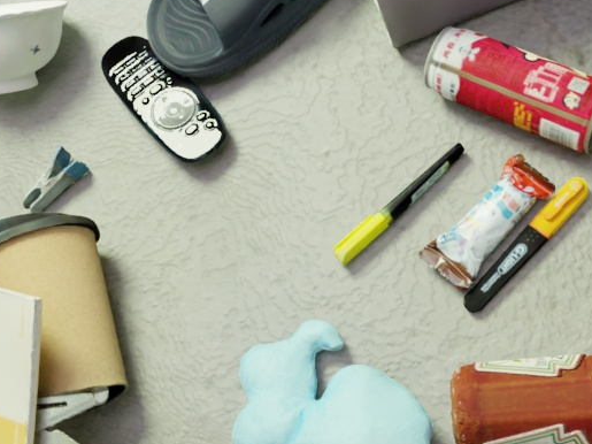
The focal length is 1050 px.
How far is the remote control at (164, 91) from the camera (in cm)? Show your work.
Opposite edges: (110, 47), (215, 152)
Real size across the line of sight ≈ 11.7 cm
Apparent size = √((215 - 110)² + (152 - 47)²) = 148 px
Distance = focal length · real size / apparent size = 1050 · 11.7 / 148 = 83.0 cm
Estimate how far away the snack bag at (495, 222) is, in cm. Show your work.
Opposite edges: (536, 170), (439, 275)
Real size across the line of sight ≈ 10.0 cm
Apparent size = √((536 - 439)² + (275 - 170)²) = 143 px
Distance = focal length · real size / apparent size = 1050 · 10.0 / 143 = 73.4 cm
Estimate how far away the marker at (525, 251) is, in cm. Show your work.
Opposite edges: (585, 181), (467, 309)
Real size across the line of sight ≈ 12.2 cm
Apparent size = √((585 - 467)² + (309 - 181)²) = 174 px
Distance = focal length · real size / apparent size = 1050 · 12.2 / 174 = 73.6 cm
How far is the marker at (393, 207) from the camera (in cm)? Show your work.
Opposite edges: (337, 259), (461, 145)
Real size across the line of sight ≈ 12.2 cm
Apparent size = √((461 - 337)² + (259 - 145)²) = 168 px
Distance = focal length · real size / apparent size = 1050 · 12.2 / 168 = 76.2 cm
